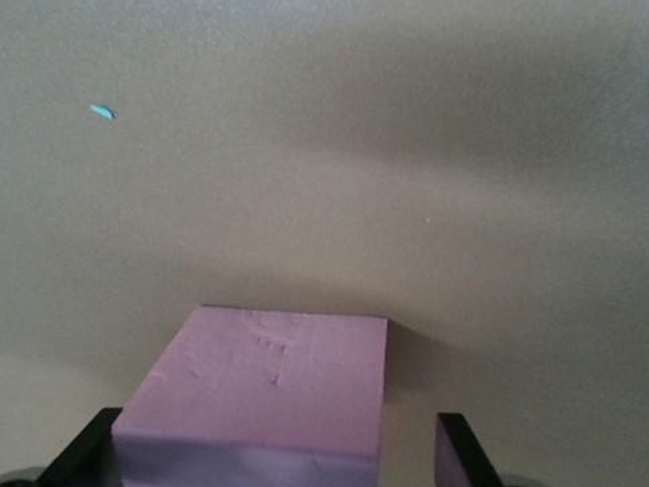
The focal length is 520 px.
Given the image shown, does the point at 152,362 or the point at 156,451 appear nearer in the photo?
the point at 156,451

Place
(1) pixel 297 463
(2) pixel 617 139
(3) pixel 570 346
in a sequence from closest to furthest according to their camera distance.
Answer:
(1) pixel 297 463
(2) pixel 617 139
(3) pixel 570 346

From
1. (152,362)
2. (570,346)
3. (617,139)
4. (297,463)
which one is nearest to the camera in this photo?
(297,463)

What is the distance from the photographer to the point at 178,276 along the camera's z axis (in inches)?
6.66

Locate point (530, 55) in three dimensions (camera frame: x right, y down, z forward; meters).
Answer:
(0.051, -0.047, 0.130)

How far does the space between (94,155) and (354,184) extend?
0.261 ft

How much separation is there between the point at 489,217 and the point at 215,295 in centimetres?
8.8

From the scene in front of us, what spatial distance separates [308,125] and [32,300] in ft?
0.388

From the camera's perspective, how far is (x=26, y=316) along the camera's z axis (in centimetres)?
18.5

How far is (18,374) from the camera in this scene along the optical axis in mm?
197

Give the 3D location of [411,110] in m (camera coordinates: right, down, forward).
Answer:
(0.023, -0.035, 0.139)

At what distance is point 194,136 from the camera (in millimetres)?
150

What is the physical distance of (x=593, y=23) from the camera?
0.125 metres

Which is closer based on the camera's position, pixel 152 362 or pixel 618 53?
pixel 618 53

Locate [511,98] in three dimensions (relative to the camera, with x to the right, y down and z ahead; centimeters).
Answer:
(4.8, -3.7, 13.4)

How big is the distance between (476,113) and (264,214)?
0.217 ft

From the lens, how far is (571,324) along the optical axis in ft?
0.510

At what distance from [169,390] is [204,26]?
96 millimetres

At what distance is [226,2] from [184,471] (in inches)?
4.61

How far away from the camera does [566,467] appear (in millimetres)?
175

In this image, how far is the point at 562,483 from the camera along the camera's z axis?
178 millimetres

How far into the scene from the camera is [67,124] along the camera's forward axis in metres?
0.154

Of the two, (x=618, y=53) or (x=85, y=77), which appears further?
(x=85, y=77)
